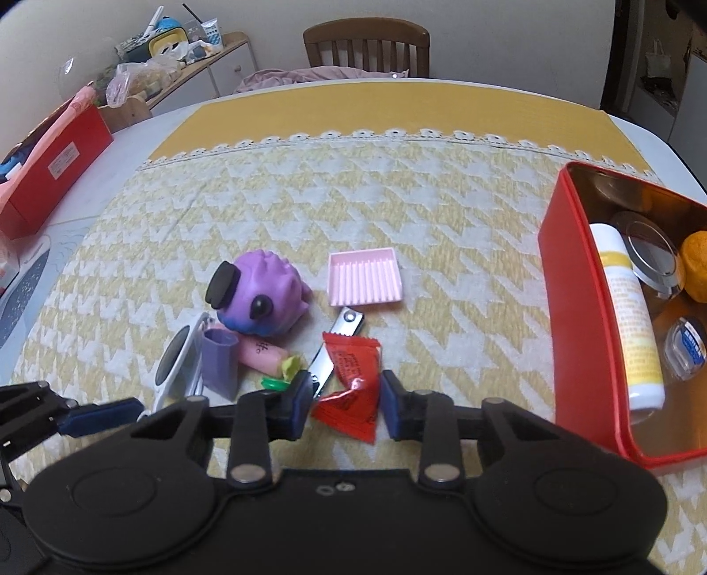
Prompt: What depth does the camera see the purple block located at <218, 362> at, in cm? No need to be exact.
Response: 16

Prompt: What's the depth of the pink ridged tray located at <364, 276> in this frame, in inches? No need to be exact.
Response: 8

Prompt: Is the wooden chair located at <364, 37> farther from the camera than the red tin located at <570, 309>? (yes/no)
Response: Yes.

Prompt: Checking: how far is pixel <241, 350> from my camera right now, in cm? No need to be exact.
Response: 17

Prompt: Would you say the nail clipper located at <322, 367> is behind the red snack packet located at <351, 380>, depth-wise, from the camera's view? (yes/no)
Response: Yes.

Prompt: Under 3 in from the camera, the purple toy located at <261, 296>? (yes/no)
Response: No.

